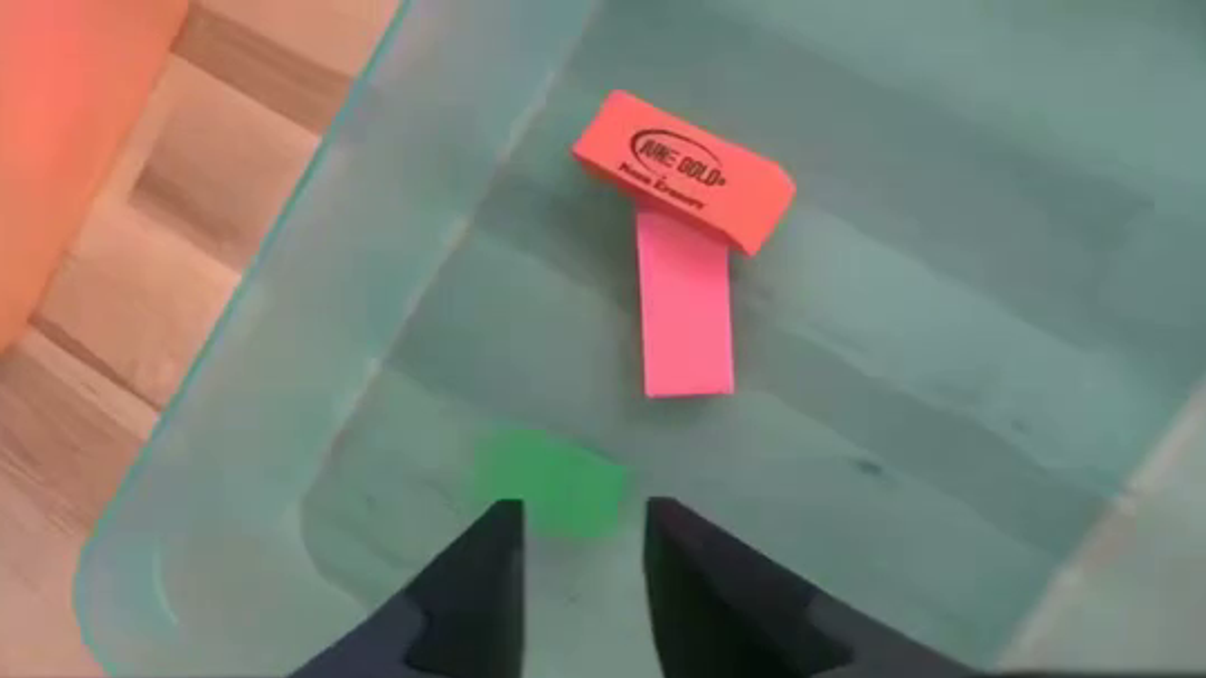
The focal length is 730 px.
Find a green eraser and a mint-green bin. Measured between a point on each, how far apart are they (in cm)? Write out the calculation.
Green eraser: pixel (556, 479), depth ≈ 18.9 cm
Mint-green bin: pixel (1048, 336), depth ≈ 16.9 cm
Gap across the image ≈ 12.0 cm
Depth gap = 18.9 - 16.9 = 2.0 cm
Distance = √(gap across the image² + depth gap²) = √(12.0² + 2.0²) = 12.2 cm
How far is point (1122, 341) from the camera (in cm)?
16.6
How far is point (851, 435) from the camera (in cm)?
17.7
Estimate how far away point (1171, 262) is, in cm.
16.4
